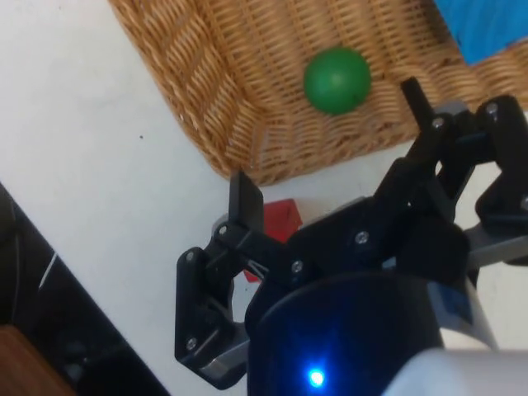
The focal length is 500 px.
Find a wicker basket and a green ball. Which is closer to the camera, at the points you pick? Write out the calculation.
Wicker basket: pixel (214, 91), depth ~ 35.5 cm
Green ball: pixel (336, 80), depth ~ 31.9 cm
Compare the depths: 31.9 < 35.5
Answer: green ball
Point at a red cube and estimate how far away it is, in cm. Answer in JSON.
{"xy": [278, 225], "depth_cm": 40.7}
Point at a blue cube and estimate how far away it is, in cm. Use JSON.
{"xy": [492, 29], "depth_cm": 26.9}
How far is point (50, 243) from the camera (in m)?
0.519
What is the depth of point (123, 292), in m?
0.541
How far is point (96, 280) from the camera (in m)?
0.538
